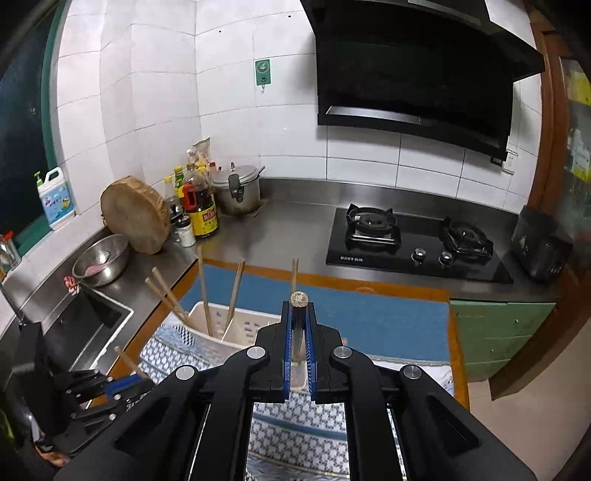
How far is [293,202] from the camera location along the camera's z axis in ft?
3.630

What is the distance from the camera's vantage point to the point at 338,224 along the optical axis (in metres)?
0.910

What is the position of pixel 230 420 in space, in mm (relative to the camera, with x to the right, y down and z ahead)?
(-17, 44, 46)

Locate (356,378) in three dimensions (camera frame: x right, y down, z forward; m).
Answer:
(0.020, 0.040, 0.063)

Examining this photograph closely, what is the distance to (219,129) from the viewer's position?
99.3 cm

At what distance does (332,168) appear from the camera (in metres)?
0.993

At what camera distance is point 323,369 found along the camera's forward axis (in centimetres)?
7.2

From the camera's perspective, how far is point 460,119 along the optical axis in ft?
2.060

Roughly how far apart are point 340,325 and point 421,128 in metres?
0.825

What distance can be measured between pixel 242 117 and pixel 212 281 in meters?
0.799

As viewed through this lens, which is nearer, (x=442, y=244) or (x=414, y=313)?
(x=414, y=313)

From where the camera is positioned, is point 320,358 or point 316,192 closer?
point 320,358

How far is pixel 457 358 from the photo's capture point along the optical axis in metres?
0.369

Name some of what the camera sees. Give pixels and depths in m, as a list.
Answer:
- round wooden chopping block (134, 212): 0.665 m
- steel counter (296, 222): 0.935 m
- holder (236, 329): 0.368 m
- dark soy sauce bottle (201, 214): 0.798 m
- black two-burner gas hob (413, 241): 0.798 m
- steel bowl (101, 259): 0.699 m

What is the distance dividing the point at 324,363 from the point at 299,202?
1.065 meters

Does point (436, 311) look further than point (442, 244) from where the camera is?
No

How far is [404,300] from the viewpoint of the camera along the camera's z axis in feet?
1.624

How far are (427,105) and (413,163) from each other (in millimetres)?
288
